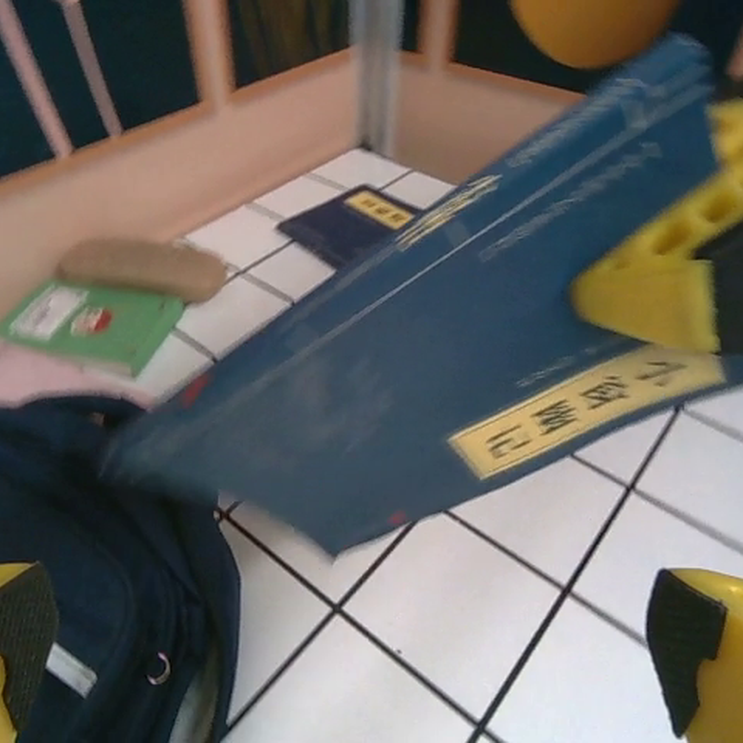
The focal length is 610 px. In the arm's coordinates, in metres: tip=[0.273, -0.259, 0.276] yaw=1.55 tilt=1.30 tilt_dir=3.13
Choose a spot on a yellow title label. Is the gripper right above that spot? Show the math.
Yellow title label: pixel (650, 375)
Spot straight below the gripper: below the image
Gap right in the image: about 0.102 m
Gap up in the image: about 0.108 m
Image right, in the arm's axes = (cos(yaw), sin(yaw)) = (cos(1.55), sin(1.55)) = (0.021, 1.000)
Image up, in the arm's axes = (-sin(yaw), cos(yaw)) = (-1.000, 0.021)
Move = gap right * image right + gap up * image up = 0.102 * (0.021, 1.000) + 0.108 * (-1.000, 0.021) = (-0.106, 0.104) m
Target = tip + move = (0.273, -0.259) + (-0.106, 0.104) = (0.167, -0.155) m
Distance to move = sqrt((-0.106)^2 + 0.104^2) = 0.148 m
Lined up (within 0.02 m)? 0.148 >= 0.02, so no
